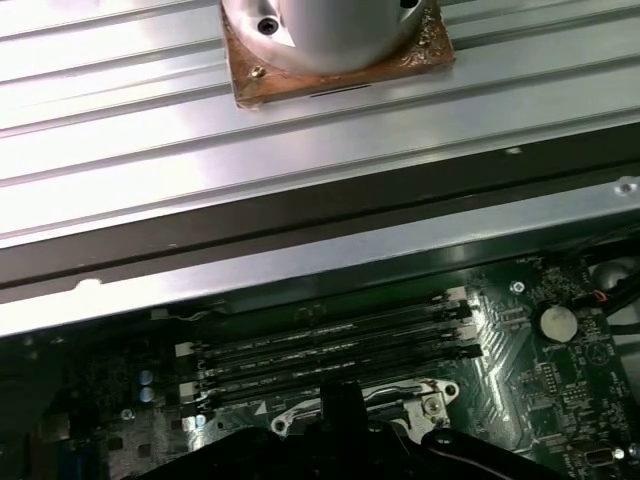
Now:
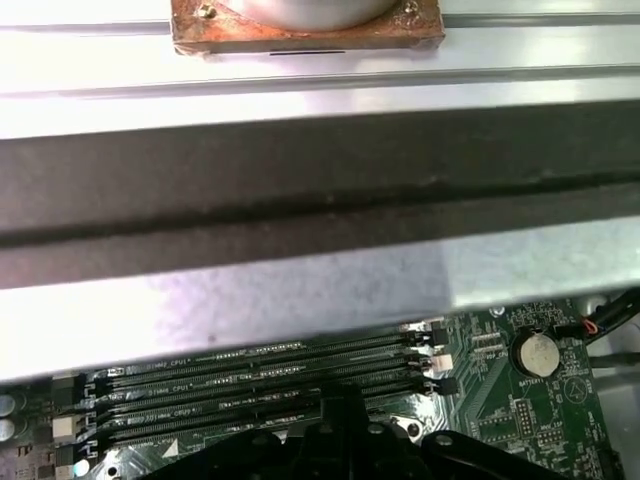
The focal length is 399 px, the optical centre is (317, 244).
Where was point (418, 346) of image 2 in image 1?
[447, 321]
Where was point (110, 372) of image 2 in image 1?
[214, 352]
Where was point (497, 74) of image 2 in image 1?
[508, 84]
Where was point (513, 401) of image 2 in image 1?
[538, 364]
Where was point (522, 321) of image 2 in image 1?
[542, 296]
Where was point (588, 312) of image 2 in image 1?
[609, 286]
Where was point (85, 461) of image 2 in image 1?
[202, 415]
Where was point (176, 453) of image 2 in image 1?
[264, 411]
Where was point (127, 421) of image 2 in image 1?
[228, 388]
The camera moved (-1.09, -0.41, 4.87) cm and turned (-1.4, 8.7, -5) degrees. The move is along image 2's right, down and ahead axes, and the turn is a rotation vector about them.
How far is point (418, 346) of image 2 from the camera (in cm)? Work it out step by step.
Match in image 1: (447, 321)
Lens distortion: small
Corrected for the turn = (447, 321) rotated by (1.4, -8.7, 5) degrees = (376, 316)
Shift in x = 376 − 418 = -42 px
Pixels from centre = 376 − 317 = 59 px
Depth = (focal length × move right − pixels from centre × move ahead) / shift = (399 × (-1.09) − 59 × 4.87) / (-42) = (-434.91 − 287.33) / (-42) = -722.24 / (-42) = 17.2 cm
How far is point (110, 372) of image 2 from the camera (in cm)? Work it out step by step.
Match in image 1: (214, 352)
Lens distortion: small
Corrected for the turn = (214, 352) rotated by (1.4, -8.7, 5) degrees = (138, 335)
Shift in y = 335 − 372 = -37 px
Pixels from centre = 335 − 244 = 91 px
Depth = (focal length × move down − pixels from centre × move ahead) / shift = (399 × (-0.41) − 91 × 4.87) / (-37) = (-163.59 − 443.17) / (-37) = -606.76 / (-37) = 16.4 cm
